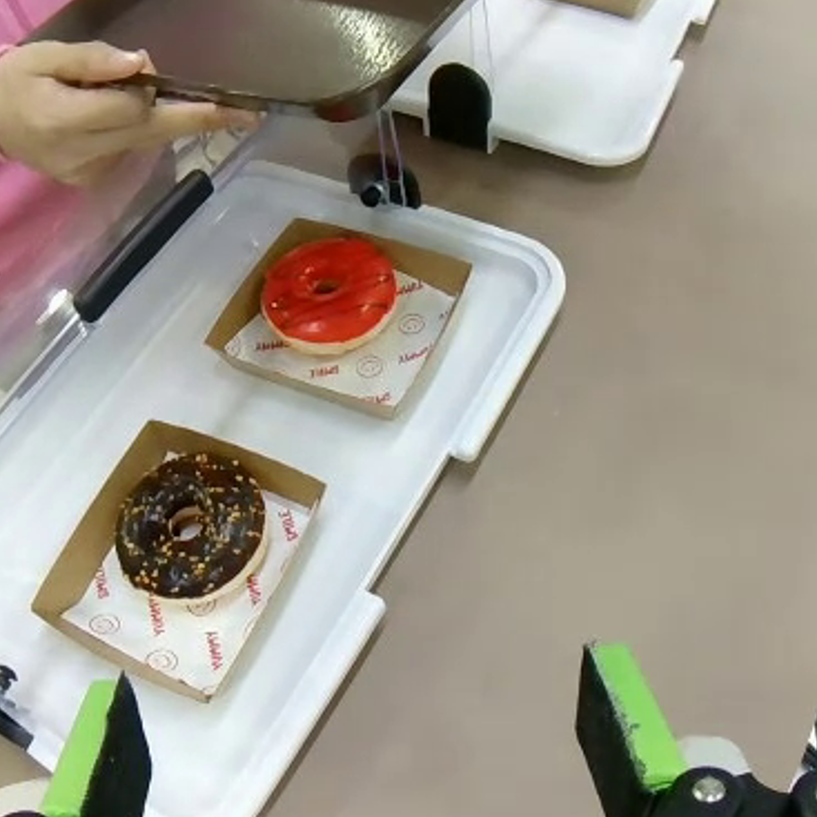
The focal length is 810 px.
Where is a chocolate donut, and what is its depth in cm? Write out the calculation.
Location: (192, 533)
Edge pixels: (116, 527), (266, 527)
Size in the image = 266 − 116 = 150 px
True size ≈ 9.0 cm
Distance = focal length × true size ÷ size in the image = 810 × 9.0 ÷ 150 = 48.6 cm
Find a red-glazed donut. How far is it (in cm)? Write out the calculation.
Location: (330, 292)
Edge pixels: (269, 326), (391, 265)
Size in the image = √((391 − 269)² + (326 − 265)²) = 136 px
True size ≈ 9.3 cm
Distance = focal length × true size ÷ size in the image = 810 × 9.3 ÷ 136 = 55.4 cm
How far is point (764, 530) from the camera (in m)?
0.44
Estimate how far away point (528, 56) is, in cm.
70.2
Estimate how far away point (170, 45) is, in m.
0.43
